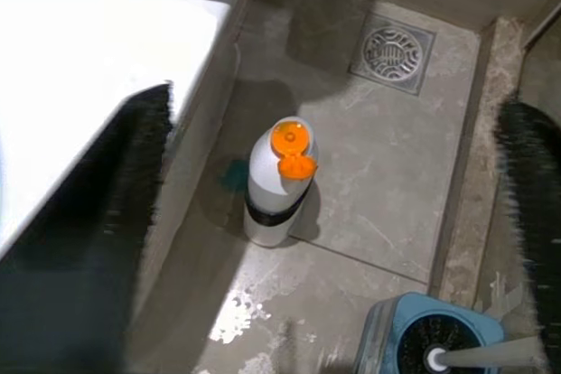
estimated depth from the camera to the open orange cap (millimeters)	474
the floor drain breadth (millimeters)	100
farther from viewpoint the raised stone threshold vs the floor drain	floor drain
